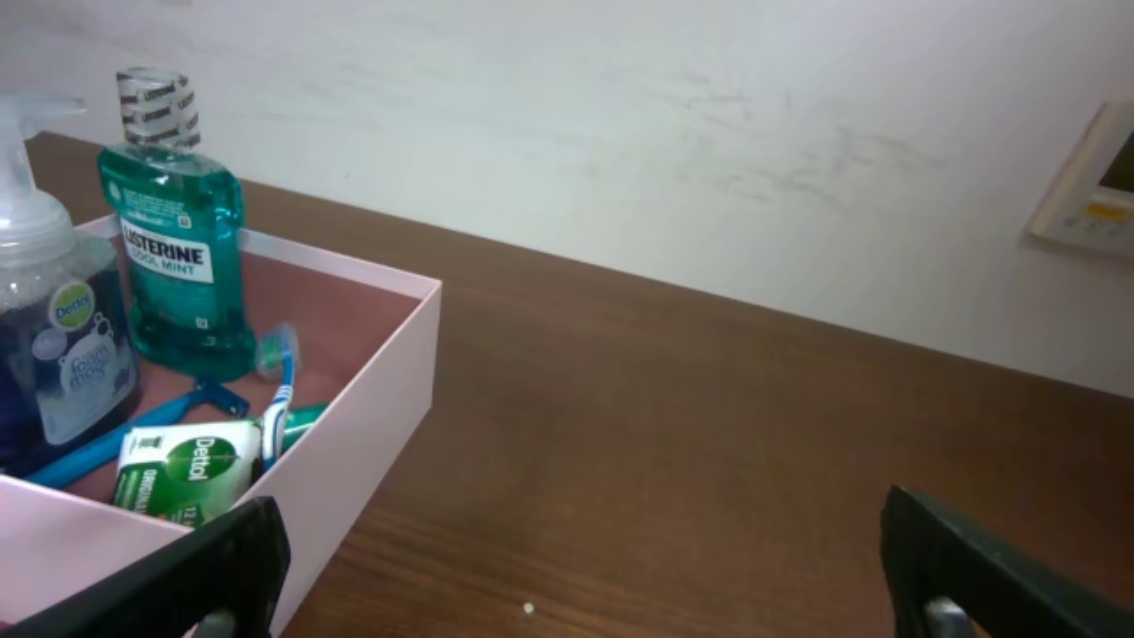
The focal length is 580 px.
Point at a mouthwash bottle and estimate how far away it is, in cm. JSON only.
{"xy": [170, 192], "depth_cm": 29.1}
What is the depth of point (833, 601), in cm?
30.3
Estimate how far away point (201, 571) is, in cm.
7.1
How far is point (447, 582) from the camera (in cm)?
27.2
